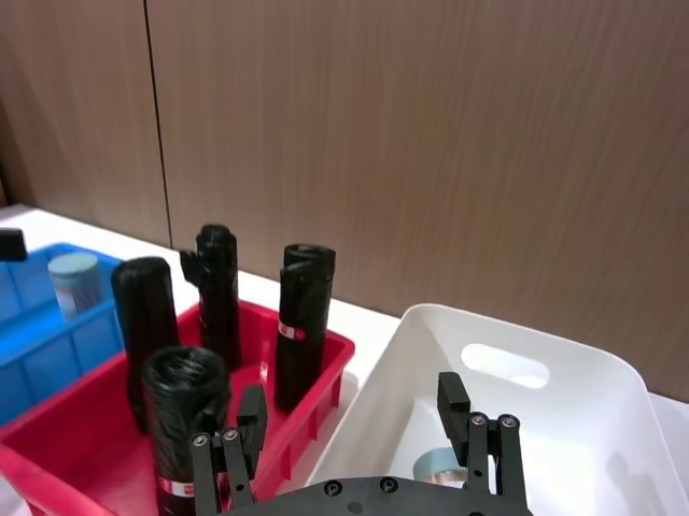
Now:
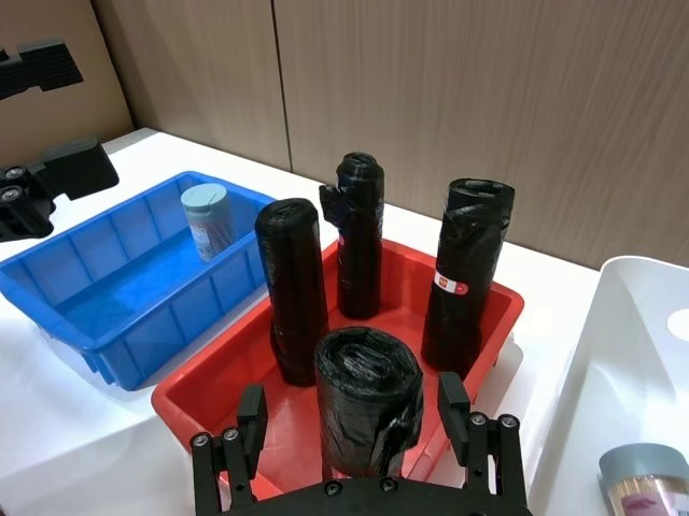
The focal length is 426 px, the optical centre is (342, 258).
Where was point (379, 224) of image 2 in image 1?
[233, 283]
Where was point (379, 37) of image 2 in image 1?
[246, 135]
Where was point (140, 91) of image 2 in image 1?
[19, 169]
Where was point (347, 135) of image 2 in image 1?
[222, 215]
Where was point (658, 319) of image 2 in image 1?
[455, 354]
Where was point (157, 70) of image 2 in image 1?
[40, 151]
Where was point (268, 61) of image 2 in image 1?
[151, 149]
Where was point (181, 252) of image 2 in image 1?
[44, 320]
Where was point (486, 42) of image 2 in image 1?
[328, 144]
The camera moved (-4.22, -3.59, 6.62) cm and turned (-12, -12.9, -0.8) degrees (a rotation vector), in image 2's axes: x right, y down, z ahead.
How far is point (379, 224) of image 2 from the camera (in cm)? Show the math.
Same point in image 1: (233, 283)
Lens distortion: small
Corrected for the turn = (233, 283) rotated by (12, 12.9, 0.8) degrees = (331, 193)
Shift in x = 331 - 379 = -48 px
Pixels from centre = 331 - 342 = -11 px
Depth = (focal length * move right - pixels from centre * move ahead) / shift = (426 * (-4.22) - (-11) * 6.62) / (-48) = (-1797.72 - (-72.82)) / (-48) = -1724.9 / (-48) = 35.9 cm
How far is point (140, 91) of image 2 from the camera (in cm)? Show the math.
Same point in image 1: (19, 169)
Lens distortion: small
Corrected for the turn = (19, 169) rotated by (12, 12.9, 0.8) degrees = (137, 85)
Shift in y = 85 - 91 = -6 px, too small to triangulate
Estimated depth ≈ 78.4 cm
